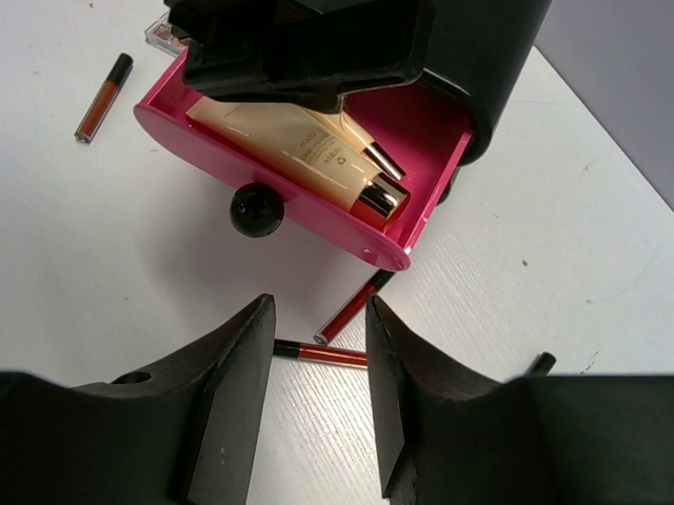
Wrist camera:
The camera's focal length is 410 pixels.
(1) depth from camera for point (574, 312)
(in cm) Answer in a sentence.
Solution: Looking through the camera, point (574, 312) is about 40.1 cm away.
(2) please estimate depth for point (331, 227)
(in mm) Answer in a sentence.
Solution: From the lens, point (331, 227) is about 239 mm away.
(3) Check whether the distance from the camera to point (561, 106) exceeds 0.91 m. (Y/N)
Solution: N.
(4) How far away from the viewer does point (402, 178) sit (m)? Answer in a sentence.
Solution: Measured from the camera, point (402, 178) is 0.252 m away.
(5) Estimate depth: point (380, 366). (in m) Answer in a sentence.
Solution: Looking through the camera, point (380, 366) is about 0.103 m away.
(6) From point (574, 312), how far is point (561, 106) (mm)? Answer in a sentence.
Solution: The real-world distance between point (574, 312) and point (561, 106) is approximately 269 mm.
